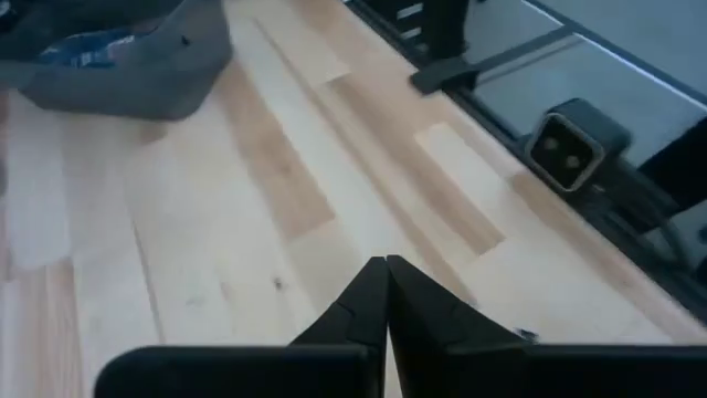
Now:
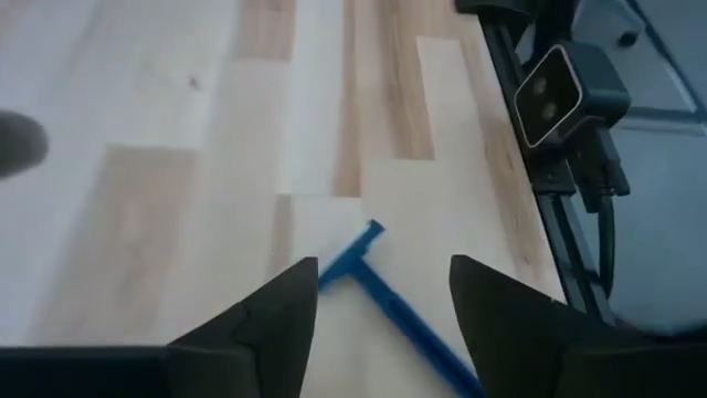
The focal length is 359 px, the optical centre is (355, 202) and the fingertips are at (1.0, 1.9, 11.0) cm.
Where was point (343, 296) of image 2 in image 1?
out of view
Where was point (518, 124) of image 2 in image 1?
[543, 174]
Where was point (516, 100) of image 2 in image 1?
[530, 155]
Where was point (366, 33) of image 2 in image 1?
[374, 155]
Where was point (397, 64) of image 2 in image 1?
[418, 171]
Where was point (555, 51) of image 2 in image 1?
[553, 117]
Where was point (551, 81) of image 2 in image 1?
[560, 138]
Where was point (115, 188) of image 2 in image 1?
out of view
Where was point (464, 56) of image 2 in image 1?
[459, 134]
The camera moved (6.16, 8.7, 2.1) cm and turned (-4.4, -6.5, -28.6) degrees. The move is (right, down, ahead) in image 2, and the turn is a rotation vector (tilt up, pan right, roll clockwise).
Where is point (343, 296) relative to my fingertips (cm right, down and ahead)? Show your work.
Match in image 1: out of view, so can't triangulate
Depth ≈ 17.6 cm
Right of the camera = (x - centre x) · depth / focal length = (343 - 355) · 17.6 / 359 = -0.6 cm
Down from the camera = (y - centre y) · depth / focal length = (296 - 202) · 17.6 / 359 = 4.6 cm
From the fingertips = (right, down, depth) - fingertips = (-0.6, 4.6, 17.6) - (1.0, 1.9, 11.0) = (-1.6, 2.7, 6.6) cm
Between the fingers? no
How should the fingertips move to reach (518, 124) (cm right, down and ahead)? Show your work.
Match in image 1: (543, 174)
Lens distortion: small
With the camera's turn undone = (543, 174) rotated by (4.4, 6.5, 28.6) degrees = (593, 255)
Disparity in y = 255 - 124 = 131 px
Pixels from centre = 255 - 202 = 53 px
Depth = (focal length · move down - pixels from centre · move ahead) / disparity = (359 · 8.7 - 53 · 2.1) / 131 = (3123.3 - 111.3) / 131 = 3012 / 131 = 23.0 cm
Right of the camera = (x - centre x) · depth / focal length = (518 - 355) · 23.0 / 359 = 10.4 cm
Down from the camera = (y - centre y) · depth / focal length = (124 - 202) · 23.0 / 359 = -5.0 cm
From the fingertips = (right, down, depth) - fingertips = (10.4, -5.0, 23.0) - (1.0, 1.9, 11.0) = (9.4, -6.9, 12.0) cm
Between the fingers? no
